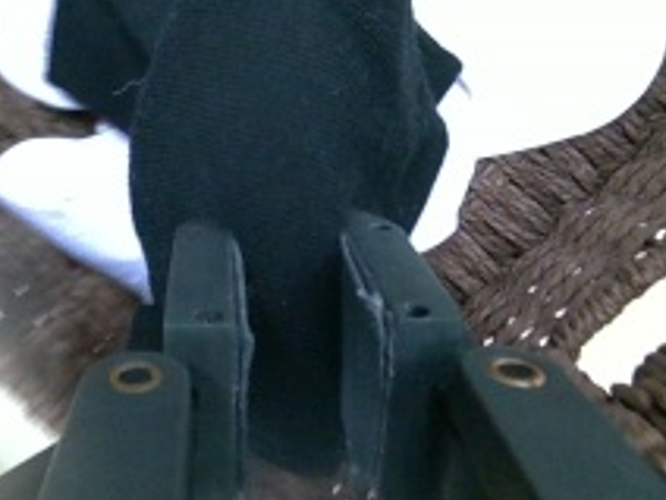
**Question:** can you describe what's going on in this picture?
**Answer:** a gripper with two dark jaws is reaching toward a piece of dark fabric. there are bright white areas around the fabric, and a brown woven surface shows behind it. the picture is a bit blurry.

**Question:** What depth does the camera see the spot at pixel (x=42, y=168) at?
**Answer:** 7.2 inches from the camera.

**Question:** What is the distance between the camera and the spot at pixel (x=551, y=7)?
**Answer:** It's roughly 9.1 inches from the lens.

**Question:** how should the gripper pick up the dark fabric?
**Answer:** pinch a fold of it between the jaws and lift slowly so it doesn't snag on the weave.

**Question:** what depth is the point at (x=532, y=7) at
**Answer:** I'd estimate 9.1 inches.

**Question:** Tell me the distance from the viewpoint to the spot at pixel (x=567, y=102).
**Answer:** The spot at pixel (x=567, y=102) sits about 9.5 inches away.

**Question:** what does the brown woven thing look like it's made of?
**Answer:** twisted fibre cord or wicker

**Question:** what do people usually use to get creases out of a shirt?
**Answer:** an iron

